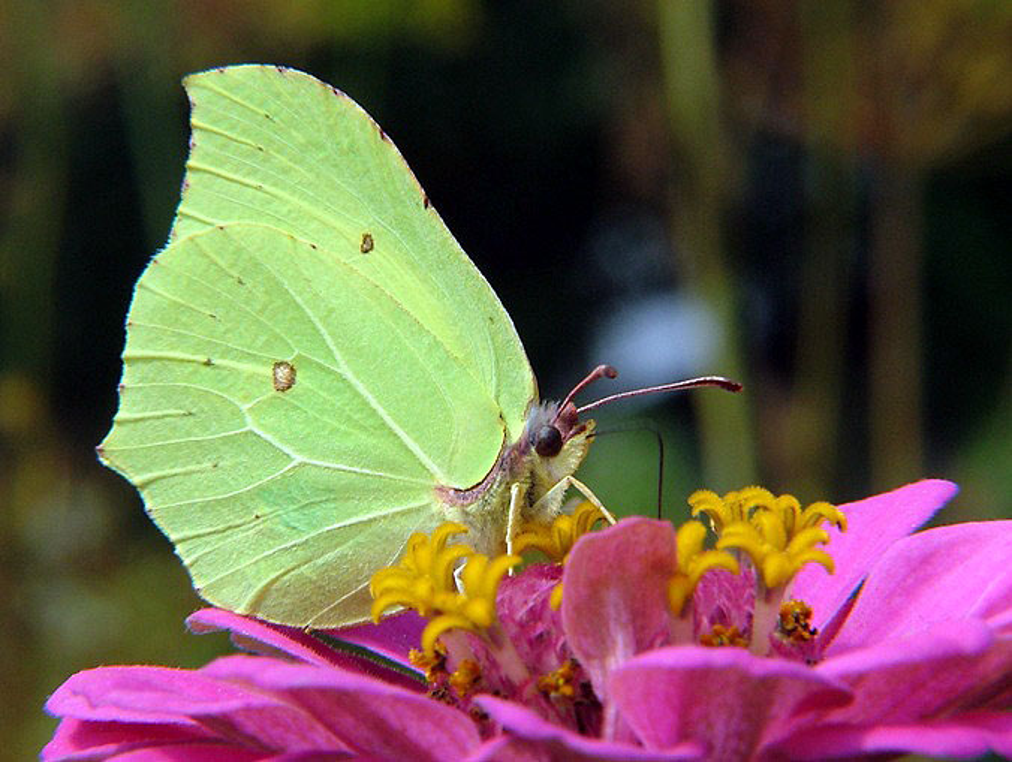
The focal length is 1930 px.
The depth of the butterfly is 11.5 cm.
